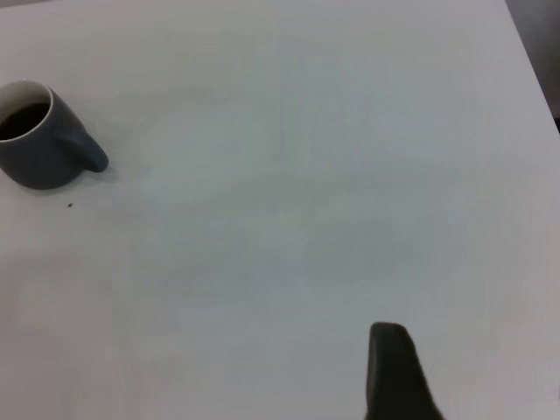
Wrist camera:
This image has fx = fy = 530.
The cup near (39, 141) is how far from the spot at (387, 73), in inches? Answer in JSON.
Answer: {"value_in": 15.2}
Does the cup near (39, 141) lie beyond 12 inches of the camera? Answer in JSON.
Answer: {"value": true}
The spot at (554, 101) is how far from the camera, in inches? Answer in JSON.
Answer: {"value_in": 35.6}
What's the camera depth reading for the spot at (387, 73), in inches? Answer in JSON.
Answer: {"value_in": 24.6}
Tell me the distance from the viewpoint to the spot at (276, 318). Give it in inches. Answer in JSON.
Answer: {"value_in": 19.2}
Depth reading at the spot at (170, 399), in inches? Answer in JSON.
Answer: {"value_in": 18.1}
